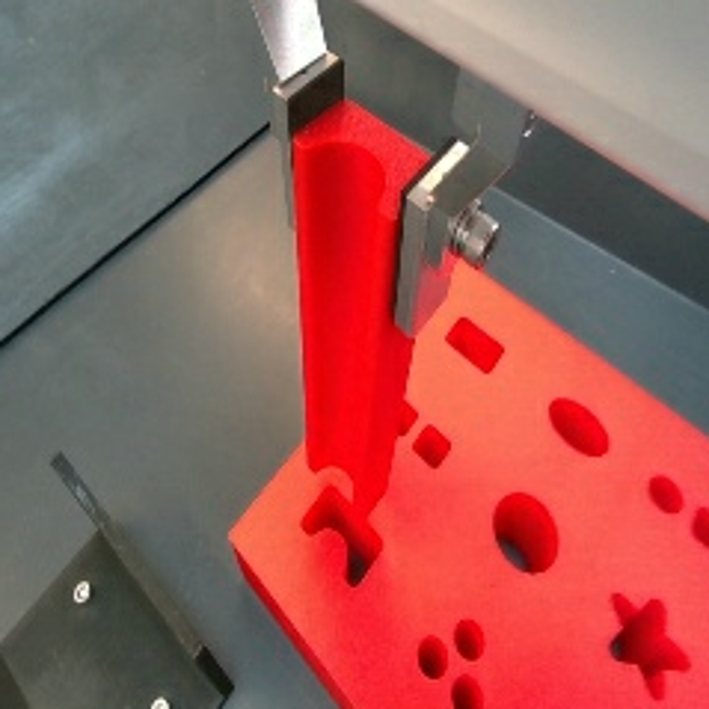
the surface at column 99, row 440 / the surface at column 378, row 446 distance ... 24.3 centimetres
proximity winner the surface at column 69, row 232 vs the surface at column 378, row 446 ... The surface at column 378, row 446
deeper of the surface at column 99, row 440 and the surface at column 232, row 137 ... The surface at column 232, row 137
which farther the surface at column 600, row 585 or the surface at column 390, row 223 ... The surface at column 600, row 585
